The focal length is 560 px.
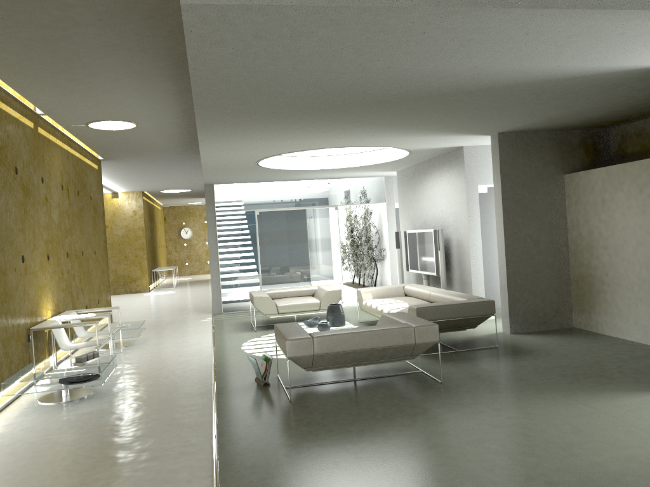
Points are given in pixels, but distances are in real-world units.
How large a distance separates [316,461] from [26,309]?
169 inches

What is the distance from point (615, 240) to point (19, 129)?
7.19 m

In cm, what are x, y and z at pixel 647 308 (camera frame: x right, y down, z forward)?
(366, 74, 638)

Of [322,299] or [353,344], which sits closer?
[353,344]

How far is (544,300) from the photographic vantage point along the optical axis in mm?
7642

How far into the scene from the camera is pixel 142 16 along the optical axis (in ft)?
14.4

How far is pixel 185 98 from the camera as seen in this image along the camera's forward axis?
275 inches

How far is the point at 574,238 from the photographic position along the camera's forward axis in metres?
7.58

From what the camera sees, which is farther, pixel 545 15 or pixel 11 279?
pixel 11 279

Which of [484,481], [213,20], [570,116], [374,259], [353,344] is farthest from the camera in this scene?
[374,259]

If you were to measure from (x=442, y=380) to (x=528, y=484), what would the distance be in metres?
2.29

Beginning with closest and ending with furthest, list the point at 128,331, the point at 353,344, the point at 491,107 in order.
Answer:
the point at 353,344 < the point at 491,107 < the point at 128,331

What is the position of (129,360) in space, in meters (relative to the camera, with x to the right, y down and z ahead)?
(-2.60, 1.56, 7.49)

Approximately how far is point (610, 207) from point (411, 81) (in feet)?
12.1

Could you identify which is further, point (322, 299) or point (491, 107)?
point (322, 299)

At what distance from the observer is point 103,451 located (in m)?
4.18

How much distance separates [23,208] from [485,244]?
6.43 meters

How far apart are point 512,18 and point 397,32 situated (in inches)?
26.6

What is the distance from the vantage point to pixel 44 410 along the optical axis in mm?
5374

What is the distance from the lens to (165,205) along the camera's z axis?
25802 millimetres

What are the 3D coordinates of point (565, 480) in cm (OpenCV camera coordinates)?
(138, 136, 323)

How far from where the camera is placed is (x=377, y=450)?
3853mm

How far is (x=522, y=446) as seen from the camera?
377 centimetres
